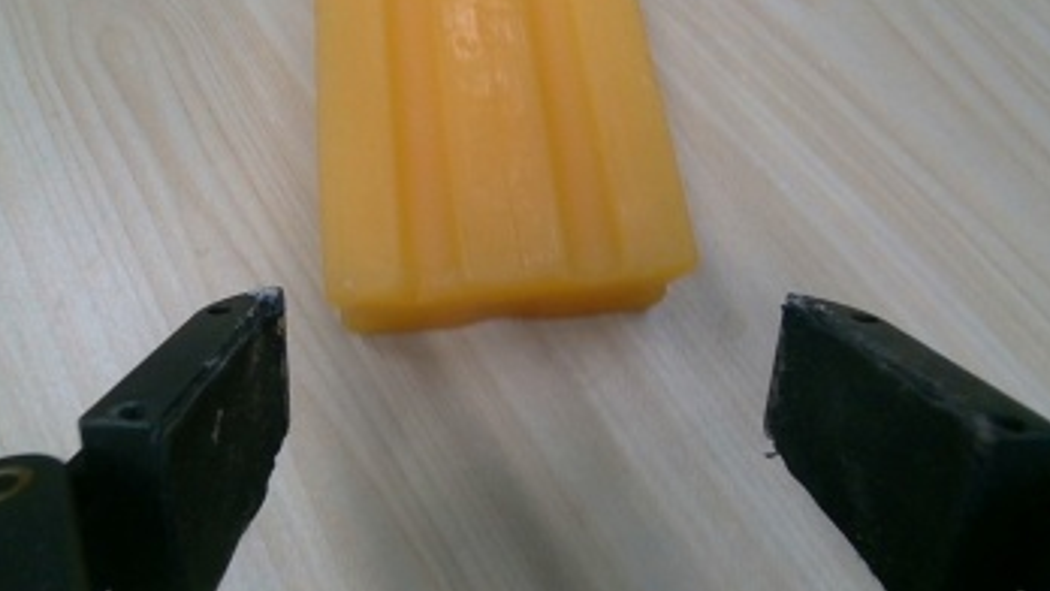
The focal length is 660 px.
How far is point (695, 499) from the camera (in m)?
0.14
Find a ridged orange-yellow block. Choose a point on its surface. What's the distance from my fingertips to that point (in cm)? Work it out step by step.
Where the fingertips would meet: pixel (515, 315), depth ≈ 11.2 cm
Ridged orange-yellow block: pixel (505, 206), depth ≈ 12.7 cm
Ahead = object depth - fingertip depth = 12.7 - 11.2 = 1.5 cm
Right of the fingertips ≈ -0.1 cm
Down from the fingertips ≈ -2.0 cm
Straight-line distance = √(ahead² + right² + down²) = √(1.5² + (-0.1)² + (-2.0)²) = 2.5 cm
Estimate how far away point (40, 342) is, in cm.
14.8
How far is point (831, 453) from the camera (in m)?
0.08
